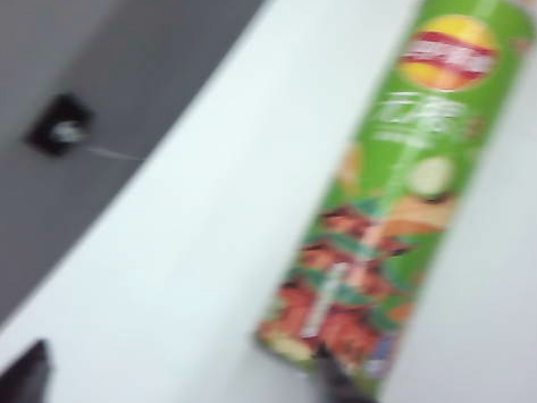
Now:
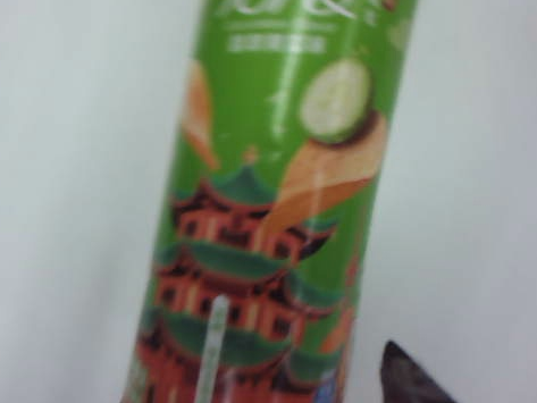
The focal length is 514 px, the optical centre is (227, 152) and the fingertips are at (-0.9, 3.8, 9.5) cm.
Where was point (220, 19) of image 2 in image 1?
[371, 122]
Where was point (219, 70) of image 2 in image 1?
[367, 147]
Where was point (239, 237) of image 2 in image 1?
[358, 234]
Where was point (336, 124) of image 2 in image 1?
[429, 189]
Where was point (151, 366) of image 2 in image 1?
[289, 297]
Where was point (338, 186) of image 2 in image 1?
[422, 223]
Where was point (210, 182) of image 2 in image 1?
[350, 202]
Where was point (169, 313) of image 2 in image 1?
[306, 270]
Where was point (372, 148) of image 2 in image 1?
[447, 209]
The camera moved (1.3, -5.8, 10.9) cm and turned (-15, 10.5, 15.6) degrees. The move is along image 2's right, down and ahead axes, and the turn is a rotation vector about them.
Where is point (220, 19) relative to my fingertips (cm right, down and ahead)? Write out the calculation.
In image 1: (371, 122)
Lens distortion: small
Without the rotation = (371, 122) rotated by (15, -10.5, -15.6) degrees = (247, -40)
Shift in y = -40 − 19 = -59 px
Pixels from centre = -40 − 152 = -192 px
Depth = (focal length × move down − pixels from centre × move ahead) / shift = (514 × (-5.8) − (-192) × 10.9) / (-59) = (-2981.2 − (-2092.8)) / (-59) = -888.4 / (-59) = 15.1 cm
Right of the camera = (x − centre x) × depth / focal length = (220 − 227) × 15.1 / 514 = -0.2 cm
Down from the camera = (y − centre y) × depth / focal length = (19 − 152) × 15.1 / 514 = -3.9 cm
Offset = (right, down, depth) − fingertips = (-0.2, -3.9, 15.1) − (-0.9, 3.8, 9.5) = (0.7, -7.7, 5.6) cm
If I closed now, would that point be between the fingertips? no
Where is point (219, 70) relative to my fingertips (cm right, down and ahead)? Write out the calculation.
In image 1: (367, 147)
Lens distortion: small
Without the rotation = (367, 147) rotated by (15, -10.5, -15.6) degrees = (249, -13)
Shift in y = -13 − 70 = -83 px
Pixels from centre = -13 − 152 = -165 px
Depth = (focal length × move down − pixels from centre × move ahead) / shift = (514 × (-5.8) − (-165) × 10.9) / (-83) = (-2981.2 − (-1798.5)) / (-83) = -1182.7 / (-83) = 14.2 cm
Right of the camera = (x − centre x) × depth / focal length = (219 − 227) × 14.2 / 514 = -0.2 cm
Down from the camera = (y − centre y) × depth / focal length = (70 − 152) × 14.2 / 514 = -2.3 cm
Offset = (right, down, depth) − fingertips = (-0.2, -2.3, 14.2) − (-0.9, 3.8, 9.5) = (0.7, -6.1, 4.7) cm
If I closed now, would that point be between the fingertips? no
